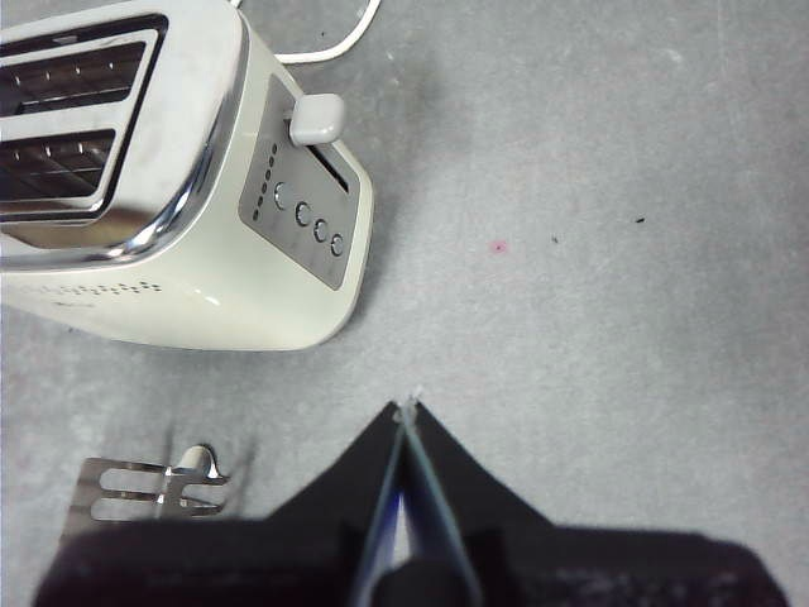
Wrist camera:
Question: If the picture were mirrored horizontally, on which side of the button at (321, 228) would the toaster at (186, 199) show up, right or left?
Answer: right

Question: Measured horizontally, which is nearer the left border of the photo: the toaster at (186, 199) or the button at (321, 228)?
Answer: the toaster

